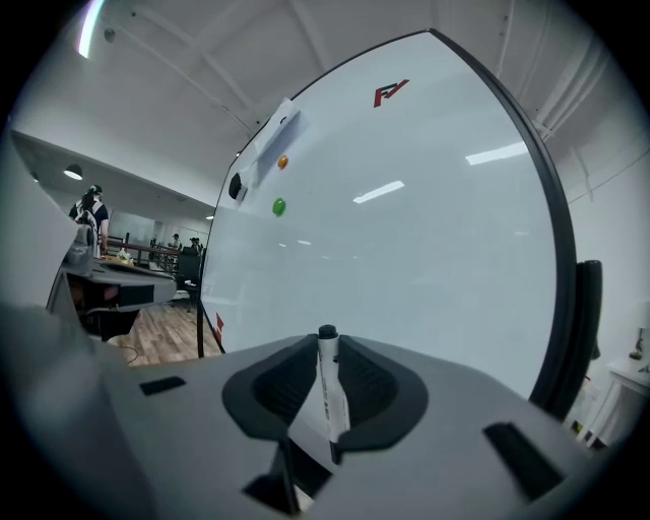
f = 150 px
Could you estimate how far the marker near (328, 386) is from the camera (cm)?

Close to 9.9 cm.

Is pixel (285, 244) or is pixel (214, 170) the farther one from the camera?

I'd go with pixel (214, 170).

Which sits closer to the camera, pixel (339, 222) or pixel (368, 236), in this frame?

Pixel (368, 236), by the look of it.

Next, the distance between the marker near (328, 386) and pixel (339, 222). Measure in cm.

~15.7 cm

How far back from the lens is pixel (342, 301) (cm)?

Maybe 15.1 cm.

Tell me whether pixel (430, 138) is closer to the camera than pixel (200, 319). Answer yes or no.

yes

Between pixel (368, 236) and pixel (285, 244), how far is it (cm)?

Best guess: 13.6 cm.

